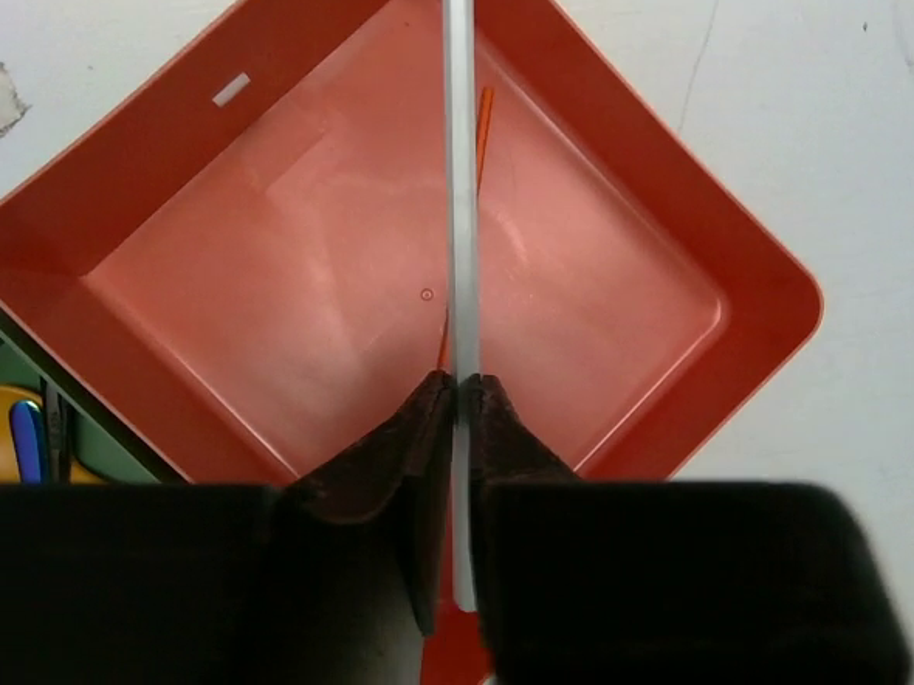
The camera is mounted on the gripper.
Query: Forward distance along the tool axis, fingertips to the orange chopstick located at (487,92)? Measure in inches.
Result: about 5.6 inches
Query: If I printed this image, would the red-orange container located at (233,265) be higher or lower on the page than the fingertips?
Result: higher
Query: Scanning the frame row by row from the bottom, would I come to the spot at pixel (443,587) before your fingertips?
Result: yes
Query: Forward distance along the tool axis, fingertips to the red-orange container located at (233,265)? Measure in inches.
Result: about 3.2 inches
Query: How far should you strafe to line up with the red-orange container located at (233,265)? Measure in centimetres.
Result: left by 9.3 centimetres
